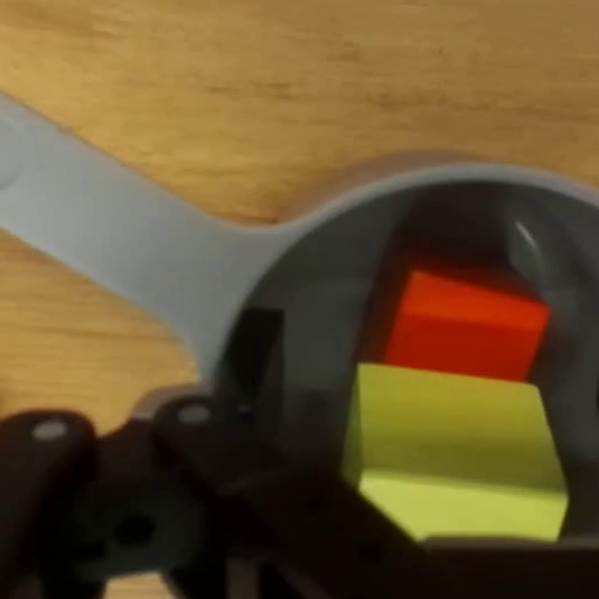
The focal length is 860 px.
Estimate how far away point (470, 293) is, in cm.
16.8
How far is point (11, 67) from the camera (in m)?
0.188
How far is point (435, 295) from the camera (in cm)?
16.9
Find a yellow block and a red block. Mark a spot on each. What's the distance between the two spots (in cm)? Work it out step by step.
Yellow block: at (456, 447), depth ≈ 15.1 cm
Red block: at (468, 327), depth ≈ 16.9 cm
Difference in the image plane ≈ 2.0 cm
Depth difference = 16.9 - 15.1 = 1.8 cm
Total distance = √(difference in the image plane² + depth difference²) = √(2.0² + 1.8²) = 2.7 cm
